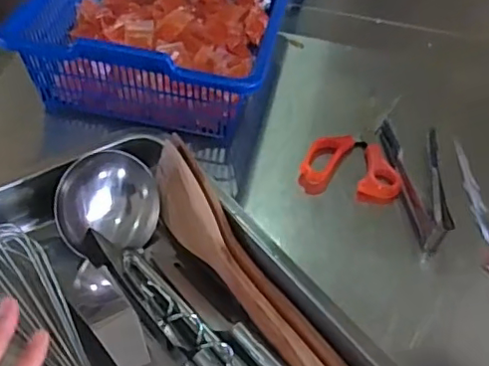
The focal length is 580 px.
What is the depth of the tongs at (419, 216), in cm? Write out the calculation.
Endpoints: (385, 117), (436, 251)
Actual size: about 14.6 cm
Size in the image = sqrt((436 - 385)^2 + (251 - 117)^2) = 143 px
Depth = focal length * actual size / size in the image = 580 * 14.6 / 143 = 59.2 cm
